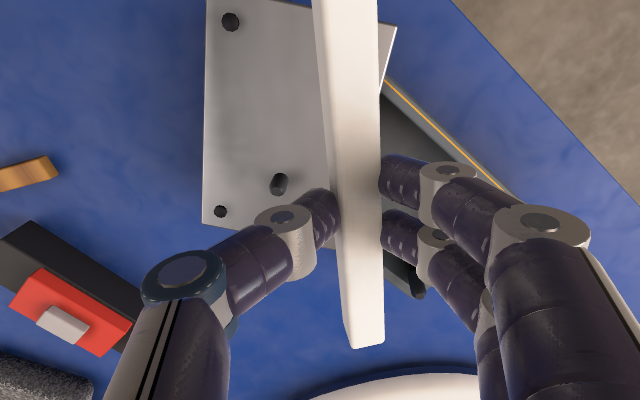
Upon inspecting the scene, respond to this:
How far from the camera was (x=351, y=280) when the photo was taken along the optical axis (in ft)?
0.436

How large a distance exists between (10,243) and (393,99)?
0.359 m

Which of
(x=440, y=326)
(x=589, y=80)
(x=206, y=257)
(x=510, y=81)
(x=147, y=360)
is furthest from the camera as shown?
(x=589, y=80)

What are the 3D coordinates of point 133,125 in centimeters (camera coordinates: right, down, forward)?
(-15.6, -6.2, 28.2)

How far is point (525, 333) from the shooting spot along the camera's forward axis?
0.051 m

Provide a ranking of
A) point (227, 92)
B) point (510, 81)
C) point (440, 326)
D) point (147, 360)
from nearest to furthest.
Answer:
1. point (147, 360)
2. point (227, 92)
3. point (510, 81)
4. point (440, 326)

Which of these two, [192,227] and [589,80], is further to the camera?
[589,80]

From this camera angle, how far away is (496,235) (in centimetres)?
7.3

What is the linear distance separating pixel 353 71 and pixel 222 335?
0.078 metres

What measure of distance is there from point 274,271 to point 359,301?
0.056 metres

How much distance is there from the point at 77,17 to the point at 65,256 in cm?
22.4

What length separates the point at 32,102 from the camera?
278 millimetres

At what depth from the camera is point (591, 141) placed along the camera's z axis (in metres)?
1.013

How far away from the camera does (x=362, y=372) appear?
41.5 centimetres

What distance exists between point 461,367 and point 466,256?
360 millimetres

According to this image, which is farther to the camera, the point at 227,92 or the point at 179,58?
the point at 179,58

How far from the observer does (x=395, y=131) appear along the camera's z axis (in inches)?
10.37

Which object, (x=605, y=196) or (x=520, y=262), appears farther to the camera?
(x=605, y=196)

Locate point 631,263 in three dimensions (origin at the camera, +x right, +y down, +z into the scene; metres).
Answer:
(0.289, 0.059, 0.314)

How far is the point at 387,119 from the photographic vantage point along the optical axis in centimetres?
25.9

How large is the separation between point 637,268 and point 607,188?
0.329 feet

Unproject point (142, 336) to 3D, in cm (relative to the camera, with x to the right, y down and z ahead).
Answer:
(-3.5, 2.7, 6.7)

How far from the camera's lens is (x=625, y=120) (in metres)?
0.978
